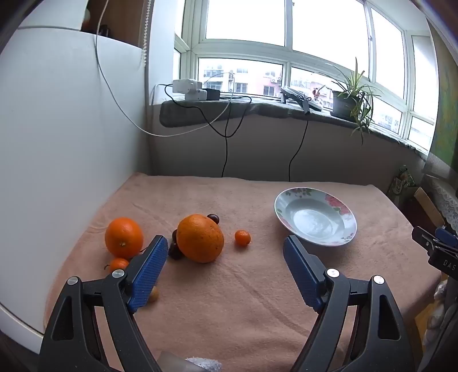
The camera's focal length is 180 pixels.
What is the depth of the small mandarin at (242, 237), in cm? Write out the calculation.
Physical size ~ 3.0 cm
Endpoints: (242, 229), (242, 247)
Size in pixels = 247 - 229 = 18 px
Distance from the camera = focal length * physical size / size in pixels = 180 * 3.0 / 18 = 30.0 cm
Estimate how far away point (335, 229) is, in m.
0.300
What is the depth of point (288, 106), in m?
0.557
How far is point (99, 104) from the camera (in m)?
0.265
